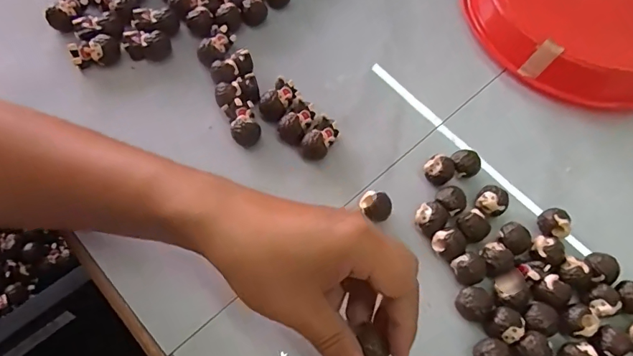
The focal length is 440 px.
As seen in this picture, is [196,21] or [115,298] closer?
[115,298]

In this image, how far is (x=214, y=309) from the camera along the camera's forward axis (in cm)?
32.4

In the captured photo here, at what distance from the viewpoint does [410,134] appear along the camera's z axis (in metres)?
0.41

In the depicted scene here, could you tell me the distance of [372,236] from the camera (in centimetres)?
25.5

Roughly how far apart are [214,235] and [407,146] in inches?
8.74

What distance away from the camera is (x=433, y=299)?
0.34 m

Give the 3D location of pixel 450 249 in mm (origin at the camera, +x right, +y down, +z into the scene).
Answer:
(103, 55, 339)

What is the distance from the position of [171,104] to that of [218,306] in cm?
18.3

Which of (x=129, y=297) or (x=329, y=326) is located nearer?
(x=329, y=326)

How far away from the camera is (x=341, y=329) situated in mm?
258

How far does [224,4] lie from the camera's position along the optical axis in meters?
0.42

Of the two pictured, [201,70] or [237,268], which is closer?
[237,268]

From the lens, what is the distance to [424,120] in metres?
0.42

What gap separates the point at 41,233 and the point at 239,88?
1.232 feet

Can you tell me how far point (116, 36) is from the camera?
40.1cm

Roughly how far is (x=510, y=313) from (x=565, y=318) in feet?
0.14

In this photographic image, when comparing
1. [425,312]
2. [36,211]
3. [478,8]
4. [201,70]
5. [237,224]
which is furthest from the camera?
[478,8]

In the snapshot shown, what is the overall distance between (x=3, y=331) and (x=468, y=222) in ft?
1.49

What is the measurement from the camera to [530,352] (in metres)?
0.31

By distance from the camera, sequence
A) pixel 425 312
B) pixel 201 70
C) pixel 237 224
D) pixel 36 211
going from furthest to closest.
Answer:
pixel 201 70 > pixel 425 312 > pixel 36 211 > pixel 237 224

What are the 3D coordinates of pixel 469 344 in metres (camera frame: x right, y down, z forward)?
(0.111, 0.121, 0.320)

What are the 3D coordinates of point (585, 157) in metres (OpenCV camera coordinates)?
(0.249, -0.019, 0.410)

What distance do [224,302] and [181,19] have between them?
10.71 inches
